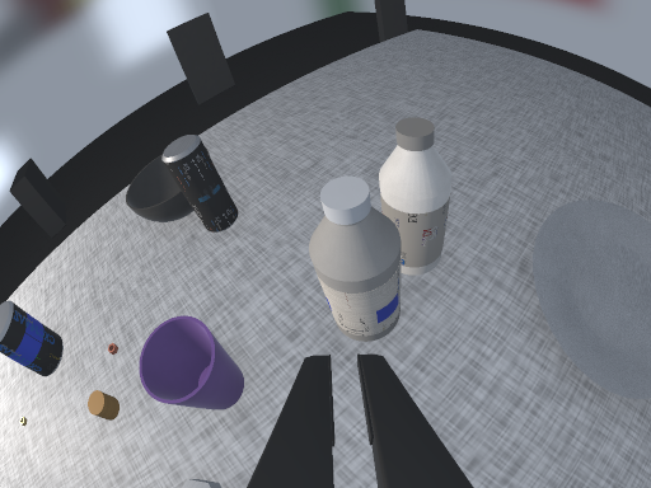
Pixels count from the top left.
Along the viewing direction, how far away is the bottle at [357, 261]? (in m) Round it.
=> 0.20 m
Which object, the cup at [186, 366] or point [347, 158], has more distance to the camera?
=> Point [347, 158]
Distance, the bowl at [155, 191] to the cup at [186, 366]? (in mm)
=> 337 mm
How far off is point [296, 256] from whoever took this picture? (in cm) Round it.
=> 37 cm
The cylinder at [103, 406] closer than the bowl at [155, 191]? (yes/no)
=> Yes
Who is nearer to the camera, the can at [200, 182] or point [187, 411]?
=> Point [187, 411]
